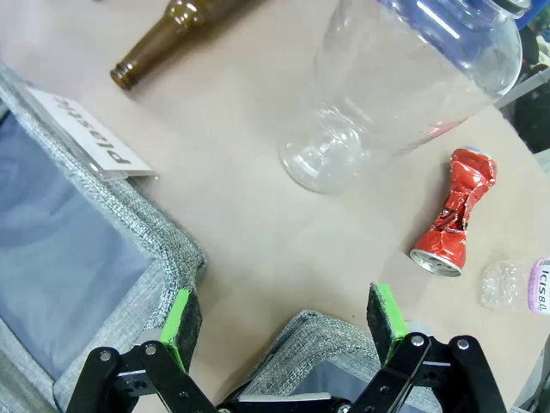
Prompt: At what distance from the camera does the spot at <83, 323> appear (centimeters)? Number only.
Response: 21.1

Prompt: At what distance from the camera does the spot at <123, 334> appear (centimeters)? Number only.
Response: 20.2

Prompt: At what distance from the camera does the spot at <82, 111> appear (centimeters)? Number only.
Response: 23.3

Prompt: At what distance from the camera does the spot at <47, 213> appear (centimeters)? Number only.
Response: 22.0

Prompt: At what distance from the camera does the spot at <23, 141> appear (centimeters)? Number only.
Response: 21.8

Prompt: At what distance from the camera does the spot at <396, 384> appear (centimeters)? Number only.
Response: 7.5

